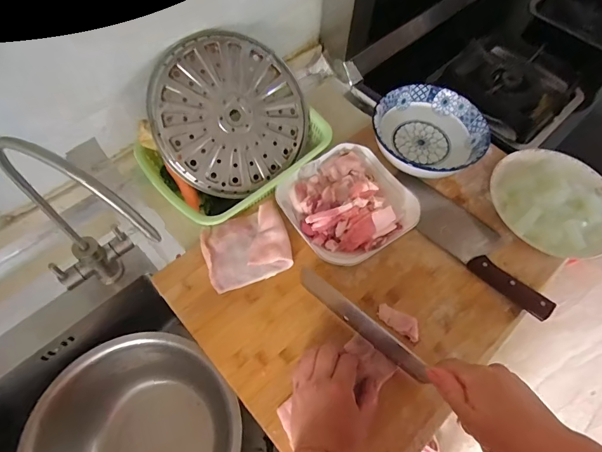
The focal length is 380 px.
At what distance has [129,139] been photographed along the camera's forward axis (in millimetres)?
609

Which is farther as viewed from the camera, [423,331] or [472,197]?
[472,197]

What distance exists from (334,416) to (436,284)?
0.831 ft

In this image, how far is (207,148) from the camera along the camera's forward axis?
0.58m

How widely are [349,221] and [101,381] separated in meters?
0.46

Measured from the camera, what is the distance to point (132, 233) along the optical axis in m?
0.59

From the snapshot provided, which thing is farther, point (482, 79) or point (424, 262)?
point (482, 79)

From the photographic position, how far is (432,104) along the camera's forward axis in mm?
690

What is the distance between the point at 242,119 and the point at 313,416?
1.401 ft

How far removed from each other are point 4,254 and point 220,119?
385mm

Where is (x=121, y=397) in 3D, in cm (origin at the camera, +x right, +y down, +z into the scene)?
(-29.2, 27.8, 62.4)

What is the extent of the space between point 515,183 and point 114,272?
62.8 cm

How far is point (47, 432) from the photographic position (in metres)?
0.54

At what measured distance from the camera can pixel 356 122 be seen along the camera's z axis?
72.4 cm

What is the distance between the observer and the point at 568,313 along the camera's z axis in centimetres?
143.1

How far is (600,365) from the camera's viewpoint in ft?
4.30

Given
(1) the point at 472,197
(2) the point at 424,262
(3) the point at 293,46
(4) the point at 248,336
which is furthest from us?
(3) the point at 293,46

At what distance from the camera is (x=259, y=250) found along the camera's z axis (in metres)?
0.57

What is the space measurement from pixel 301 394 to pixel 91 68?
0.51 m

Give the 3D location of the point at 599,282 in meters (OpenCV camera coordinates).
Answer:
(1.137, 0.217, 1.464)

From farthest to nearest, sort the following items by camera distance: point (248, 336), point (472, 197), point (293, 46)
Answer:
point (293, 46)
point (472, 197)
point (248, 336)

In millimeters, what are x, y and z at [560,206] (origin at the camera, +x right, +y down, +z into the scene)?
(381, -28, 564)

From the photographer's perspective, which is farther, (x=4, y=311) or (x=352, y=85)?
(x=352, y=85)
